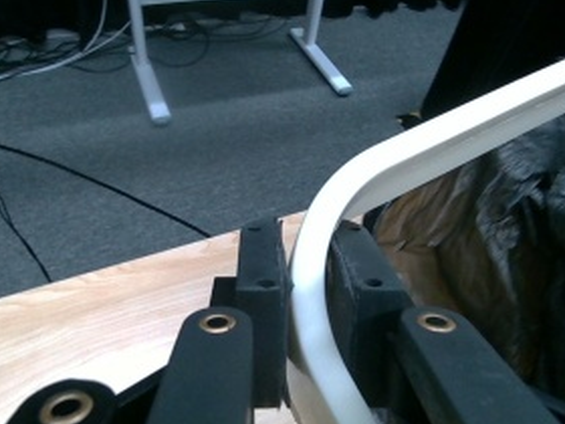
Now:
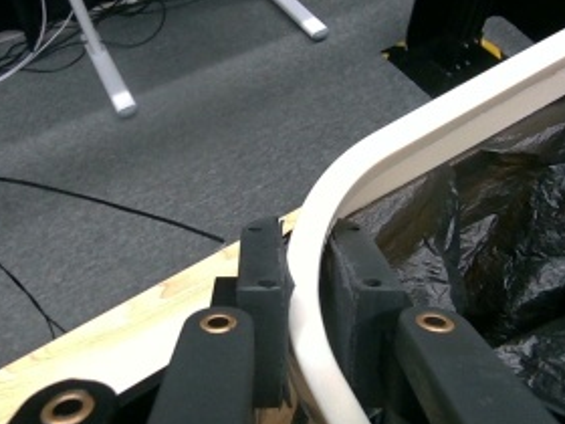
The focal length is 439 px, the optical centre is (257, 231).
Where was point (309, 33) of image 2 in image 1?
[335, 88]
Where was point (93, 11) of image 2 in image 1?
[146, 29]
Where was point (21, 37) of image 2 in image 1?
[73, 37]
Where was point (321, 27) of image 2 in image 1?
[347, 85]
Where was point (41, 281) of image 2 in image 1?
[54, 254]
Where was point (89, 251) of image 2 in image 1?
[105, 236]
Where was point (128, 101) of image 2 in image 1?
[163, 112]
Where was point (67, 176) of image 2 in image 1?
[95, 166]
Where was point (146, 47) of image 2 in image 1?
[186, 70]
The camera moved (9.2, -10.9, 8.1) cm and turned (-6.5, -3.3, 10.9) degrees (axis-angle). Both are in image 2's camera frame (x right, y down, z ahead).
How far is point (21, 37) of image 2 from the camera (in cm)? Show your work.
Match in image 1: (73, 37)
Lens distortion: small
Without the rotation = (73, 37) rotated by (6.5, 3.3, -10.9) degrees = (54, 18)
Shift in x = 54 - 21 = 33 px
Pixels from centre = 54 - 257 = -203 px
Depth = (focal length · move right - pixels from centre · move ahead) / shift = (439 · 9.2 - (-203) · 8.1) / 33 = (4038.8 - (-1644.3)) / 33 = 5683.1 / 33 = 172.2 cm
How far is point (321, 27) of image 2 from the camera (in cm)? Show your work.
Match in image 1: (347, 85)
Lens distortion: small
Without the rotation = (347, 85) rotated by (6.5, 3.3, -10.9) degrees = (342, 7)
Shift in x = 342 - 321 = 21 px
Pixels from centre = 342 - 257 = 85 px
Depth = (focal length · move right - pixels from centre · move ahead) / shift = (439 · 9.2 - 85 · 8.1) / 21 = (4038.8 - 688.5) / 21 = 3350.3 / 21 = 159.5 cm
